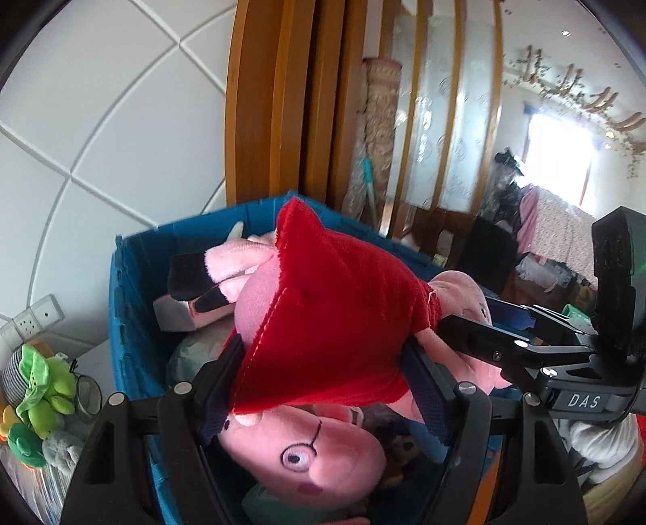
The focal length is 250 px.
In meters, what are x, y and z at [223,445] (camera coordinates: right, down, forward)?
(-0.070, 0.122, 0.134)

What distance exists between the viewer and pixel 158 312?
0.894 feet

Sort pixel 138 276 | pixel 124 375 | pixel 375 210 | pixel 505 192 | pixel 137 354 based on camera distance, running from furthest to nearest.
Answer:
pixel 505 192 > pixel 375 210 > pixel 138 276 > pixel 137 354 > pixel 124 375

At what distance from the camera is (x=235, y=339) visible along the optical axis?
97 millimetres

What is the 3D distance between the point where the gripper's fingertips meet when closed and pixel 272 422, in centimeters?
7.1

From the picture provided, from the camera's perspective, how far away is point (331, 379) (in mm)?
95

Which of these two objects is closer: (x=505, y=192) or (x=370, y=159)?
(x=370, y=159)

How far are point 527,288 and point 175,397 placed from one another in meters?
3.692

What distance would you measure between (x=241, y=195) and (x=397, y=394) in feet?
2.072

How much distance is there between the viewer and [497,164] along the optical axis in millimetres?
2564

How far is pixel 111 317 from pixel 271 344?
24.4 centimetres

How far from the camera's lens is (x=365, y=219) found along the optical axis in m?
1.109

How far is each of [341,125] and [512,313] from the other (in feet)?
2.614

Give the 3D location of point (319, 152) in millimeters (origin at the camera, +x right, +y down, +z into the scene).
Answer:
(-8, -383, 728)

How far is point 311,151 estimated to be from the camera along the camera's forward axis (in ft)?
2.314

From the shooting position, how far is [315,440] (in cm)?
13.3

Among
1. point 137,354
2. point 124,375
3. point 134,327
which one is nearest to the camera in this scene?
point 124,375

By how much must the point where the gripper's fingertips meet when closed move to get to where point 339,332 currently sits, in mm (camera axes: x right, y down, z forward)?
(7, -11, -36)

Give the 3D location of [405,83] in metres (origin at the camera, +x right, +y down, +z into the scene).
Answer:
(0.409, -0.938, 0.913)

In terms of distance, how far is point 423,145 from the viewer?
3.560ft

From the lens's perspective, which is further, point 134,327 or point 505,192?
point 505,192

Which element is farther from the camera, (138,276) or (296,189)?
(296,189)

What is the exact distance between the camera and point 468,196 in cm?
105.6

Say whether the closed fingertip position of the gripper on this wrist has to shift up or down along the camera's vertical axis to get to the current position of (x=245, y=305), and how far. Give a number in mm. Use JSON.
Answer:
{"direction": "up", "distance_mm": 21}

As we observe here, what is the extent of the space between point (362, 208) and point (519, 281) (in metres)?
2.910

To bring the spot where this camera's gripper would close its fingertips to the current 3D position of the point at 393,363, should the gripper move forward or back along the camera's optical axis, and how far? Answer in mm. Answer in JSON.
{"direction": "back", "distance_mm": 25}
